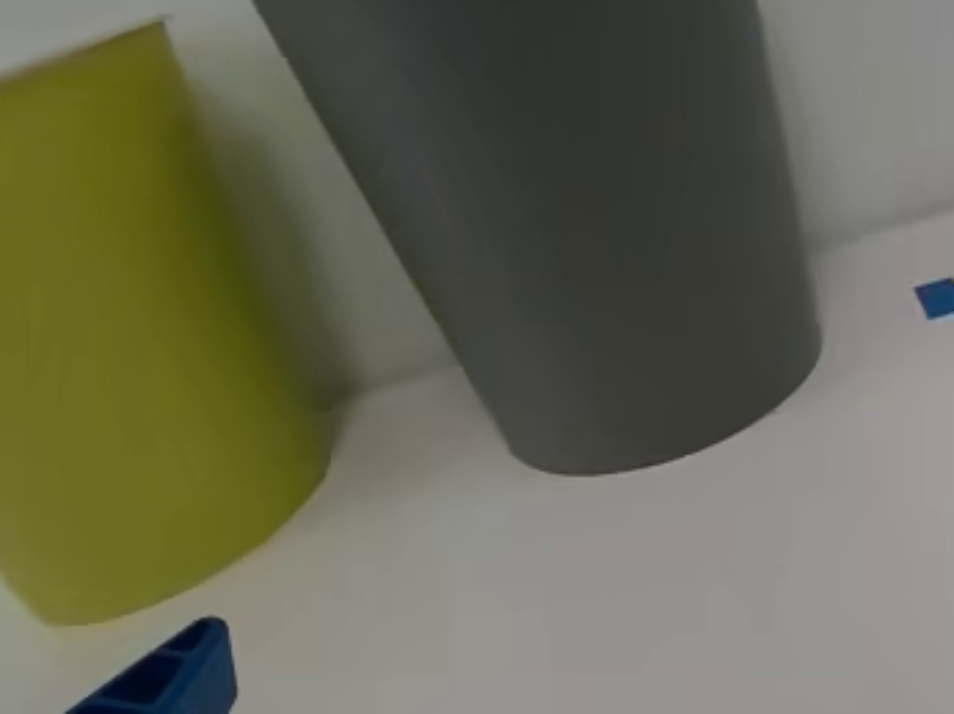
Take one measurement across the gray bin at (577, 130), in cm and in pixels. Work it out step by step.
Actual size ≈ 16.2 cm
Edge pixels: (393, 244), (773, 103)
Size in the image = √((773 − 393)² + (244 − 103)²) = 405 px
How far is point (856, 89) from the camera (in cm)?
56.7
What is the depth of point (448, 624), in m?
0.39
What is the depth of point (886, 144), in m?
0.58
